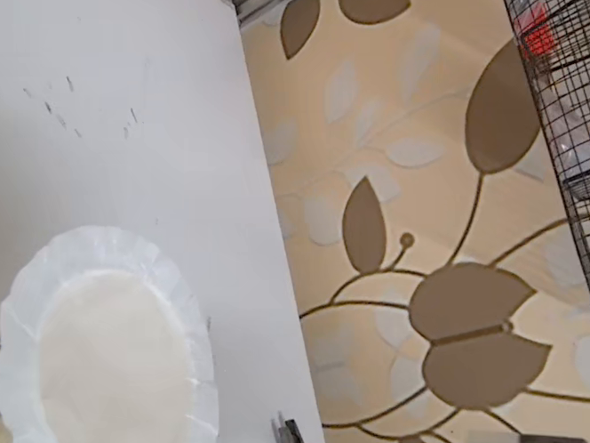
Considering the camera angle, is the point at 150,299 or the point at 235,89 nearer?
the point at 150,299

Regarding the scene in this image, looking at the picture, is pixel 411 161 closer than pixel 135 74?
No

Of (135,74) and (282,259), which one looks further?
(282,259)

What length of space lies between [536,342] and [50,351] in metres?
0.554

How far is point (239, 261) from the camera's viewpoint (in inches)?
24.63

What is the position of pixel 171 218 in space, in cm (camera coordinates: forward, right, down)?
(55.1, -11.8, -0.1)

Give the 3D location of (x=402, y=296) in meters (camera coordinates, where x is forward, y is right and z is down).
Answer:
(0.716, 0.123, 0.086)

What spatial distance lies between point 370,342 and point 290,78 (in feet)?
1.127

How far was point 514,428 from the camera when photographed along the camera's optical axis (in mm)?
642

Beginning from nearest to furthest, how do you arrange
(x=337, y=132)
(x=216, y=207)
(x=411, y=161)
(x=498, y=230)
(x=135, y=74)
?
(x=135, y=74) < (x=216, y=207) < (x=498, y=230) < (x=411, y=161) < (x=337, y=132)

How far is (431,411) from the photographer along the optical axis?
68.4 centimetres

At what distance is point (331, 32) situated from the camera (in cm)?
79.7

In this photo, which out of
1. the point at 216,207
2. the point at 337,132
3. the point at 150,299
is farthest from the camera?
the point at 337,132

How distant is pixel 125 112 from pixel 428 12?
385 mm

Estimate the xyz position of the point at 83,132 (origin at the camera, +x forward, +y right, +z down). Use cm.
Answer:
(48.7, -17.8, -6.8)

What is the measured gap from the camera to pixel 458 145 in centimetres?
70.2

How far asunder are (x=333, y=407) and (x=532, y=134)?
373 millimetres

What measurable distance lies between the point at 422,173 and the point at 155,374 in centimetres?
52.9

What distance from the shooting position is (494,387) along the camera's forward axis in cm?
65.4

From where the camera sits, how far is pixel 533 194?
2.154 feet

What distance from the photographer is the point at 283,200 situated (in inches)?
31.83

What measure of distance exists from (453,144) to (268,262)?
0.244m

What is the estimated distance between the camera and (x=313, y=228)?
78.3 cm
